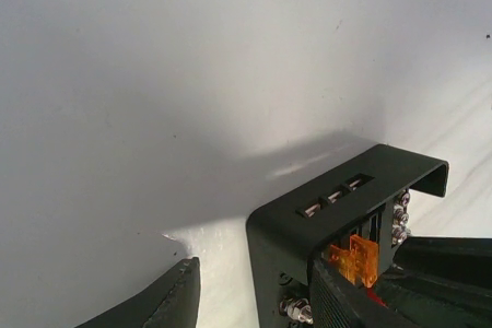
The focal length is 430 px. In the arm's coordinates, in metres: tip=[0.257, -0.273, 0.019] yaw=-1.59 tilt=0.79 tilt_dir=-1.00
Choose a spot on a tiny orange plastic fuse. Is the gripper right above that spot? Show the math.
Tiny orange plastic fuse: at (356, 264)
Spot straight below the gripper: (218, 250)
Offset right in the picture ≈ 0.040 m
Offset up in the picture ≈ -0.006 m
Picture right, in the arm's axes = (cos(yaw), sin(yaw)) = (cos(-1.59), sin(-1.59)) = (-0.019, -1.000)
Picture up, in the arm's axes = (-sin(yaw), cos(yaw)) = (1.000, -0.019)
Move = offset right × picture right + offset up × picture up = 0.040 × (-0.019, -1.000) + (-0.006) × (1.000, -0.019) = (-0.007, -0.040) m
Goal = tip + move = (0.257, -0.273) + (-0.007, -0.040) = (0.250, -0.313) m
Distance to move = √((-0.007)² + (-0.040)²) = 0.041 m
Lined up (within 0.02 m)? 0.041 ≥ 0.02, so no
